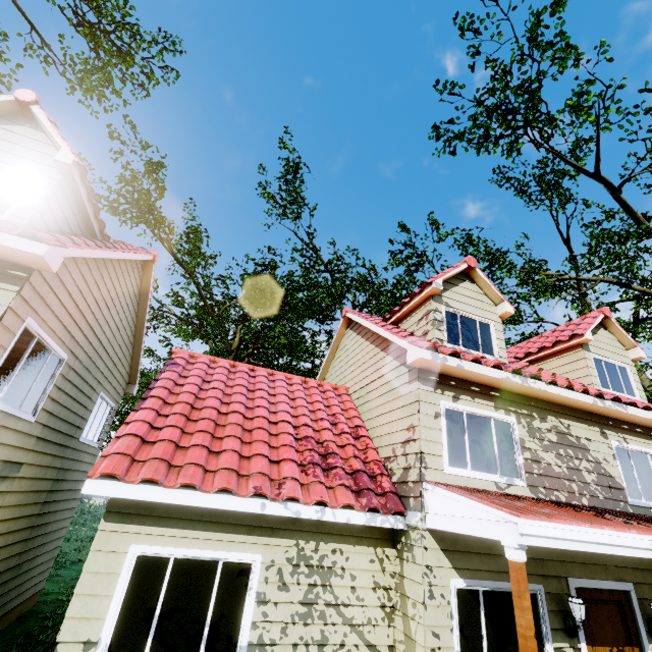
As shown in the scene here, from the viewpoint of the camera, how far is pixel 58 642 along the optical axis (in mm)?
4254

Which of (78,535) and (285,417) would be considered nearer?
(285,417)

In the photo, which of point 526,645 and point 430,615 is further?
point 430,615

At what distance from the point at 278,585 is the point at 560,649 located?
4.95m

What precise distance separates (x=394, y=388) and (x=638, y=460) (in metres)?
6.54

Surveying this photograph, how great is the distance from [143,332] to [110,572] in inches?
317

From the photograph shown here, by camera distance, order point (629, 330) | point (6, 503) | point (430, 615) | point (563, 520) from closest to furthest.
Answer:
point (563, 520), point (430, 615), point (6, 503), point (629, 330)

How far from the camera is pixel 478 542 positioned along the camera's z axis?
19.1ft

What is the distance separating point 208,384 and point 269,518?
3.57 meters

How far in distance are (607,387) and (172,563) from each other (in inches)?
435

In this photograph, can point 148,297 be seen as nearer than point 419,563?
No

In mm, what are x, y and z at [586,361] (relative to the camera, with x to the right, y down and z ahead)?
(7255, 980, 9086)

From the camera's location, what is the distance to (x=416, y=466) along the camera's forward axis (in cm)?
616

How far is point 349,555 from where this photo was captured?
584cm

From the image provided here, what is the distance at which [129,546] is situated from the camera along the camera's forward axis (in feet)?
16.0

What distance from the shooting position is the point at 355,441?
7.73 meters

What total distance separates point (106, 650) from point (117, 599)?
0.55 metres

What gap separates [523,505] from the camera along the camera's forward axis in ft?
16.3

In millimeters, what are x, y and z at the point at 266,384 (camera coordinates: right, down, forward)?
(-1618, 1591, 8852)

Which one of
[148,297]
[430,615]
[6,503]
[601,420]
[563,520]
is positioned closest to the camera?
[563,520]

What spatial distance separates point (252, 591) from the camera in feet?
16.9

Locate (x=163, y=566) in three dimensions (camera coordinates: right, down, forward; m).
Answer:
(-2.47, 3.66, 4.95)

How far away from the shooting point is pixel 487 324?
836 cm
